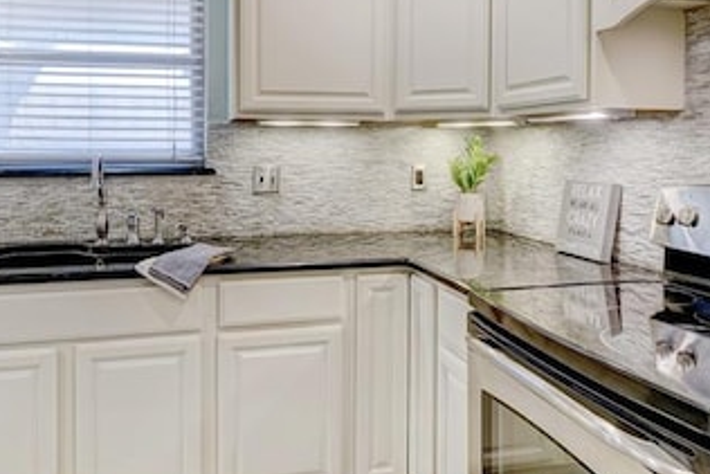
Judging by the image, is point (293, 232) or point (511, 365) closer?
point (511, 365)

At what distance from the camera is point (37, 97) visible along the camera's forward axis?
259 cm

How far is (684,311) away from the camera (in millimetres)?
1612

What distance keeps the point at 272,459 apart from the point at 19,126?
5.15 ft

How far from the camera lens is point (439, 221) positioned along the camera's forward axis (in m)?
3.07

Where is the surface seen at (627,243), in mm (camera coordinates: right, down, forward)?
(859, 11, 2200)

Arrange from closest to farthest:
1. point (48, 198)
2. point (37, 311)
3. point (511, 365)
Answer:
point (511, 365) < point (37, 311) < point (48, 198)

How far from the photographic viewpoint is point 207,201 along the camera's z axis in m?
2.79

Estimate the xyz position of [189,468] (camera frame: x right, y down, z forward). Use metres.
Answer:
(-0.54, 0.74, 2.32)

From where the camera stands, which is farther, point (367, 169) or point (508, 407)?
point (367, 169)

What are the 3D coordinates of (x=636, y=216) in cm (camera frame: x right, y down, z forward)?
(87, -7, 216)

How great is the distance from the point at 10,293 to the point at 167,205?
2.60 feet

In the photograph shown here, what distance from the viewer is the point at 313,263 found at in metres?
2.32

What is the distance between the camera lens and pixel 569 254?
239 cm

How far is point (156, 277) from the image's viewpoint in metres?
2.16

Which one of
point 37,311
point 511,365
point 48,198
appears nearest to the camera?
point 511,365

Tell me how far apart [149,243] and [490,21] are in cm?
153

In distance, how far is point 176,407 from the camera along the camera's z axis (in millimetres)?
2276

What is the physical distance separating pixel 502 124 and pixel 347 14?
30.5 inches

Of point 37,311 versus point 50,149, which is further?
point 50,149

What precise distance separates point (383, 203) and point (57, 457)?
1563mm

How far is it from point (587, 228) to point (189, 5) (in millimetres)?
1760

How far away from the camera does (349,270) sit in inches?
93.6
